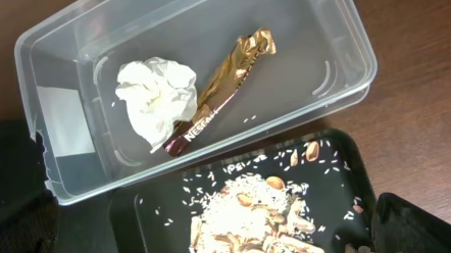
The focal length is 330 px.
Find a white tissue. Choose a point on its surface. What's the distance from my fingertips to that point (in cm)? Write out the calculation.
Where the fingertips would meet: pixel (212, 208), depth ~ 9.5 cm
White tissue: pixel (156, 89), depth ~ 35.3 cm
Forward = object depth - fingertip depth = 35.3 - 9.5 = 25.8 cm
Right of the fingertips ~ -6.0 cm
Down from the fingertips ~ -3.2 cm
Distance = sqrt(forward**2 + right**2 + down**2) = sqrt(25.8**2 + (-6.0)**2 + (-3.2)**2) = 26.7 cm
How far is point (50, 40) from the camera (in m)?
0.360
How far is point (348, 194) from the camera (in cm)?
33.2
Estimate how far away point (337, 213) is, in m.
0.333
